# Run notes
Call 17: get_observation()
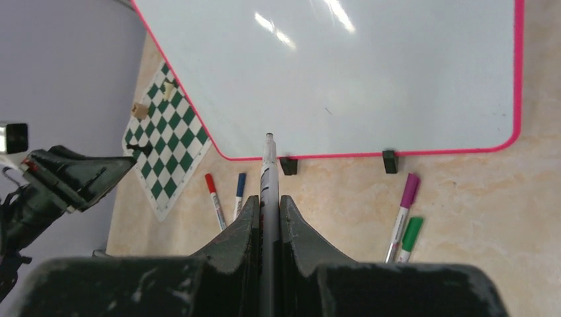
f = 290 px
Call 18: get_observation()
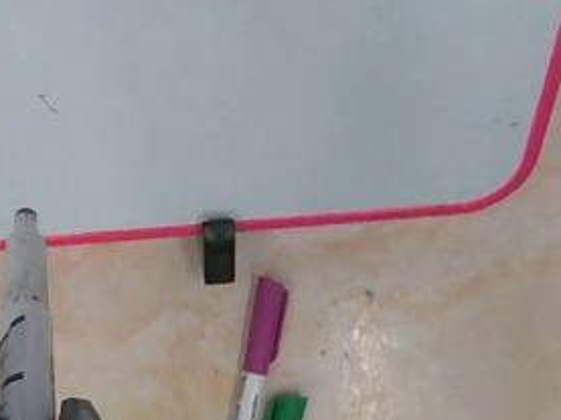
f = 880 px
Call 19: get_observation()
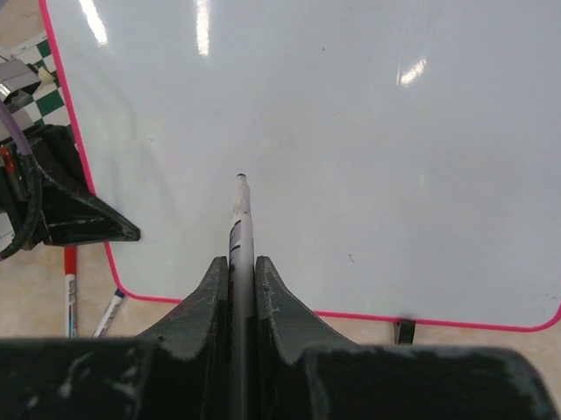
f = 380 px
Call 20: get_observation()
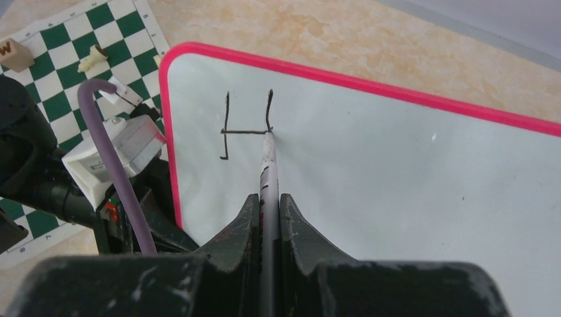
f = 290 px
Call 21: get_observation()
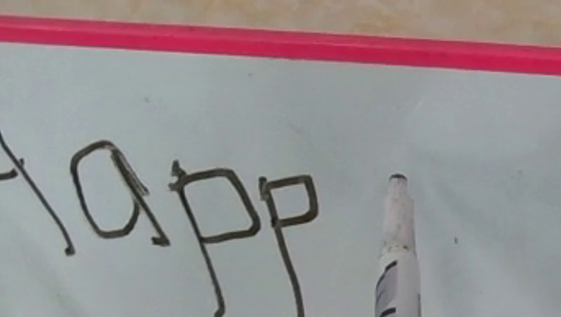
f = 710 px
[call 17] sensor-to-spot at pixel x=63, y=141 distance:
71.9cm.
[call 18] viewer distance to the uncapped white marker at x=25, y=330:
14.7cm.
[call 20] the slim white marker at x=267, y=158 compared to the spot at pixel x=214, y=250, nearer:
The spot at pixel x=214, y=250.
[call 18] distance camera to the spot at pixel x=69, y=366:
37.8cm.
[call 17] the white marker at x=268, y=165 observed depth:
16.0cm.
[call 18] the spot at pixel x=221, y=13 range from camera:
30.5cm.
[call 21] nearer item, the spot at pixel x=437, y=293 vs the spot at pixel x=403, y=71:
The spot at pixel x=403, y=71.
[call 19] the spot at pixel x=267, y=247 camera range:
33.2cm.
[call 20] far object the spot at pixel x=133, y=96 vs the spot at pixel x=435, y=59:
The spot at pixel x=435, y=59.
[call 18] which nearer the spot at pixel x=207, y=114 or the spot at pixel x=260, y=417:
The spot at pixel x=207, y=114.
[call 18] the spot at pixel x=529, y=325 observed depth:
41.0cm.
